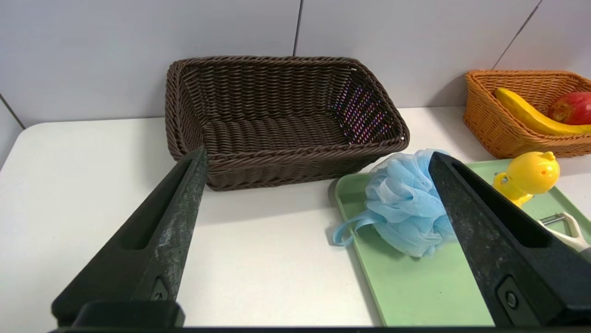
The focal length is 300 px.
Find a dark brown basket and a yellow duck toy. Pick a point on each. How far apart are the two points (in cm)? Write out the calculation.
Dark brown basket: at (294, 120), depth: about 50.2 cm
Yellow duck toy: at (528, 179), depth: about 36.0 cm
Gap in the image plane: about 30.2 cm
Depth gap = 50.2 - 36.0 = 14.2 cm
Total distance = sqrt(gap in the image plane^2 + depth gap^2) = sqrt(30.2^2 + 14.2^2) = 33.4 cm
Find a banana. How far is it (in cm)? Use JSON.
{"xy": [548, 127], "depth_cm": 54.8}
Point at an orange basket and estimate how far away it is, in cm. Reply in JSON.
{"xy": [508, 139], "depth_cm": 48.7}
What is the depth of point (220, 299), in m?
0.315
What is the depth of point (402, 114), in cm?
58.3
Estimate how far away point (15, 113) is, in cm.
41.9
